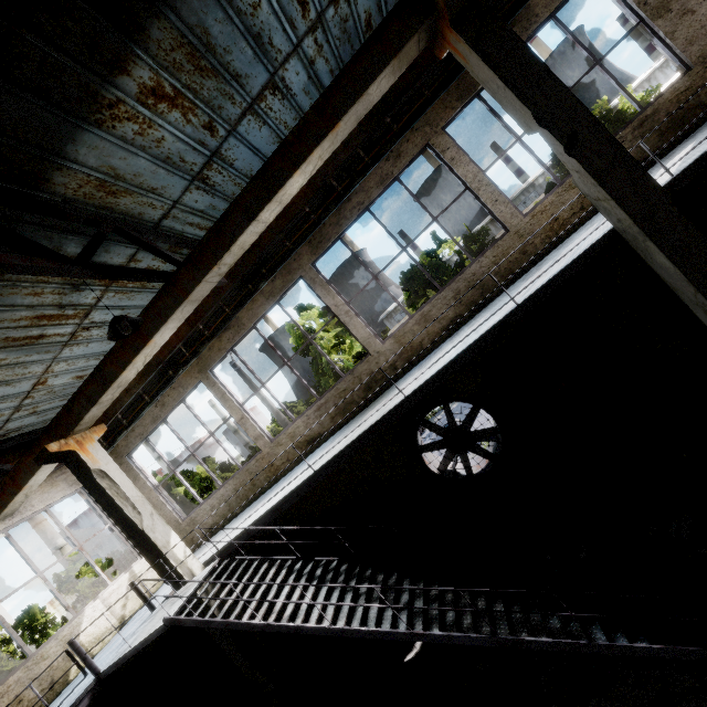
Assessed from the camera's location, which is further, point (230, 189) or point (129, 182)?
point (230, 189)

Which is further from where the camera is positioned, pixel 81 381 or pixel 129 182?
pixel 81 381

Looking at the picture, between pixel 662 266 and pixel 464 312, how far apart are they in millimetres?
3681

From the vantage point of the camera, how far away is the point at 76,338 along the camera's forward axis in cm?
777

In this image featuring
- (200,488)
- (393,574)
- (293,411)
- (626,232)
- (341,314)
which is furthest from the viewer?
(293,411)

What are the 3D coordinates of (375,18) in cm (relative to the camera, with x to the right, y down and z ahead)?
(39, -613, 646)

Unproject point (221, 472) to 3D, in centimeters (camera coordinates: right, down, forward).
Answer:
(-1706, 1535, 4569)

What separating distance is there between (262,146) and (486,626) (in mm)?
8738

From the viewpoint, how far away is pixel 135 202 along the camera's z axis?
5.99 meters

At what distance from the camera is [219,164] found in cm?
663

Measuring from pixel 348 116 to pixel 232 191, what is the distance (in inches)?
136

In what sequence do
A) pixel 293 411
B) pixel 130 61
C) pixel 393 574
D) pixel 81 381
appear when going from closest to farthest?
pixel 130 61
pixel 393 574
pixel 81 381
pixel 293 411

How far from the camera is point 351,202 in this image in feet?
26.9

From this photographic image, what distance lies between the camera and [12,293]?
18.8 ft

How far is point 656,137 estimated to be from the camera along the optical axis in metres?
6.81

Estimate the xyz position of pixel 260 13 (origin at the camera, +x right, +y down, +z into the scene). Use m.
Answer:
(-1.30, -4.74, 4.93)

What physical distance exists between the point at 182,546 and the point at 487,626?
6.04 metres

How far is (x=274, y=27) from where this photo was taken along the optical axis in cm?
524

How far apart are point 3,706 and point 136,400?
6.33m

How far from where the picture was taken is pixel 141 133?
16.8ft

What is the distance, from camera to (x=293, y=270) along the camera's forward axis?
8734 millimetres

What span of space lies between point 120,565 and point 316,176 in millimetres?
39268
